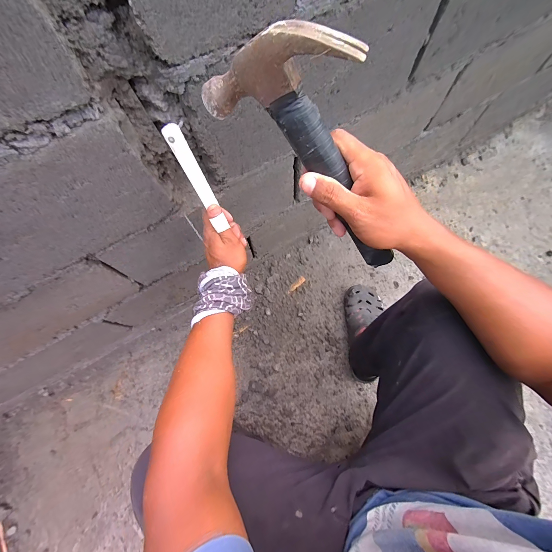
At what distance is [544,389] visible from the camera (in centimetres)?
29.9

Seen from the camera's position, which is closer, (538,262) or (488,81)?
(488,81)

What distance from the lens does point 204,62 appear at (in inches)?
11.43

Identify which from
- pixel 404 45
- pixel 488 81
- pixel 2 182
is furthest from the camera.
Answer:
pixel 488 81

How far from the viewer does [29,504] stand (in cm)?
74.3

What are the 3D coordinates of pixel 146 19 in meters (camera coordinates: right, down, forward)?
(-0.113, -0.223, 0.235)

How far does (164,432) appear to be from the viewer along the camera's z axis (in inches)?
10.81

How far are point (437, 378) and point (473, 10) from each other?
0.575 meters

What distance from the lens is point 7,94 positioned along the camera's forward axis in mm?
229

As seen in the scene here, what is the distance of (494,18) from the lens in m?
0.478

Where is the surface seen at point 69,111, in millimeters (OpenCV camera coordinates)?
(-203, -162, 265)

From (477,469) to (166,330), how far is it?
2.697 feet

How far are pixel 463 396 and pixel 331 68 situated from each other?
480 millimetres

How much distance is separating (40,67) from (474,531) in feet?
1.847

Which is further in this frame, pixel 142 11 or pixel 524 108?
pixel 524 108

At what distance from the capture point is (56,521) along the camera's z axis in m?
0.726

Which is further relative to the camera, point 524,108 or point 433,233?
point 524,108

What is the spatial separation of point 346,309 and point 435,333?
0.498 metres

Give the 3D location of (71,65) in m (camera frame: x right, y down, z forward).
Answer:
(-0.178, -0.183, 0.235)

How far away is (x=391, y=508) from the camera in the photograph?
0.343m

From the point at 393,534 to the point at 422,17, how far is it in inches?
26.64

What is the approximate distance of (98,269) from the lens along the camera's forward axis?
49.2 centimetres

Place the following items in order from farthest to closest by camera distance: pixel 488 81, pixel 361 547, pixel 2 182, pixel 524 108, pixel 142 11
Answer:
1. pixel 524 108
2. pixel 488 81
3. pixel 361 547
4. pixel 2 182
5. pixel 142 11
